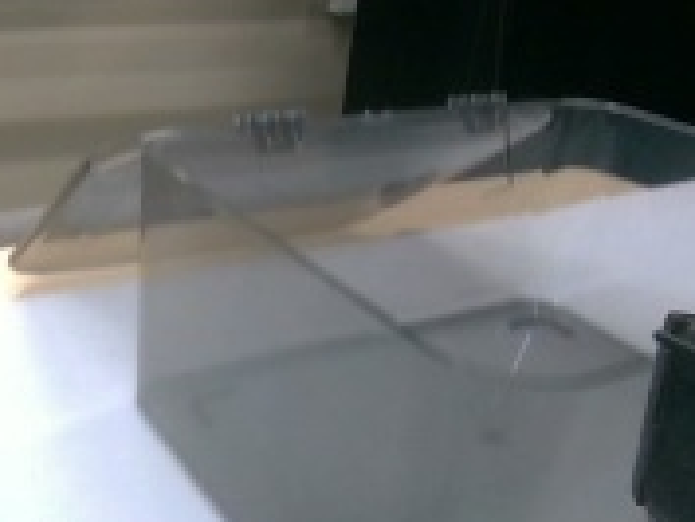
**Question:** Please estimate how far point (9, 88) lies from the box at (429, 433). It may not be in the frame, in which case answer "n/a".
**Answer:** 55.9 in

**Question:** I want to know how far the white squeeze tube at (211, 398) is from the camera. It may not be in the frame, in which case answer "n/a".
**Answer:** n/a

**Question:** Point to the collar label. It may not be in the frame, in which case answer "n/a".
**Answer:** n/a

